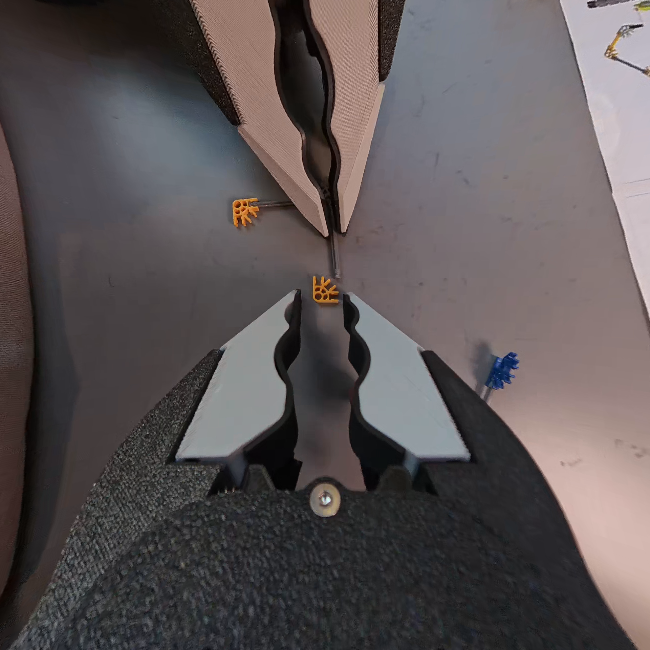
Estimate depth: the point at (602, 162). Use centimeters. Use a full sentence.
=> Relative to the camera, the point at (602, 162) sits at a depth of 16.0 cm.
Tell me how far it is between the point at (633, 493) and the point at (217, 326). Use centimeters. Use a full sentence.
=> The 3D distance between the point at (633, 493) and the point at (217, 326) comes to 24.5 cm.
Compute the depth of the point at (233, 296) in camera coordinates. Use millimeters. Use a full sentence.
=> The distance between the lens and the point at (233, 296) is 157 mm.
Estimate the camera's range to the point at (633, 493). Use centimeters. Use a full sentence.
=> Along the camera's viewing axis, the point at (633, 493) is 14.7 cm out.
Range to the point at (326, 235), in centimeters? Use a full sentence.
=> The distance from the camera to the point at (326, 235) is 15.3 cm.
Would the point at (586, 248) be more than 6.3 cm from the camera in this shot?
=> Yes.
